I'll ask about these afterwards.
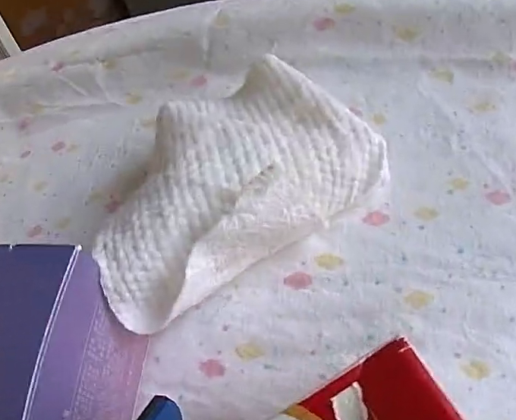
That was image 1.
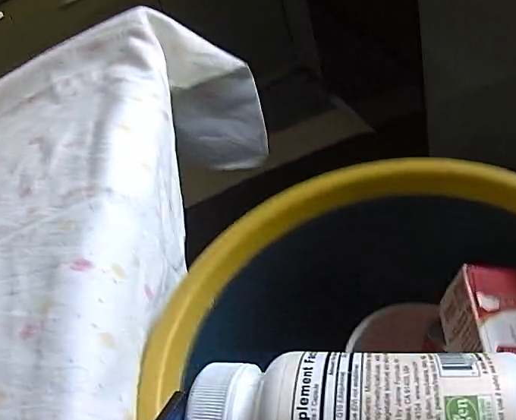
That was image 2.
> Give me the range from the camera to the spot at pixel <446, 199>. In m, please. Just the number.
0.234
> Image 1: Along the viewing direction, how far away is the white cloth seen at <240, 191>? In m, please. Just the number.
0.146
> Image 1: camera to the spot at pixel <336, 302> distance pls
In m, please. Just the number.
0.151
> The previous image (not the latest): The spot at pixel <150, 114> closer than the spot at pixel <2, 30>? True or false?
true
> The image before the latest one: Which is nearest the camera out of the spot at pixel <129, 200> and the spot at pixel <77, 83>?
spot at pixel <129, 200>
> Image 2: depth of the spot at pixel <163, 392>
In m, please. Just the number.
0.189
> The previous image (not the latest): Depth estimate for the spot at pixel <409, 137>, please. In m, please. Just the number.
0.186
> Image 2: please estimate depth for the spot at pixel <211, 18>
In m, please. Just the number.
1.502
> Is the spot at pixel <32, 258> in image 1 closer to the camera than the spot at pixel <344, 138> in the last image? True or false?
true
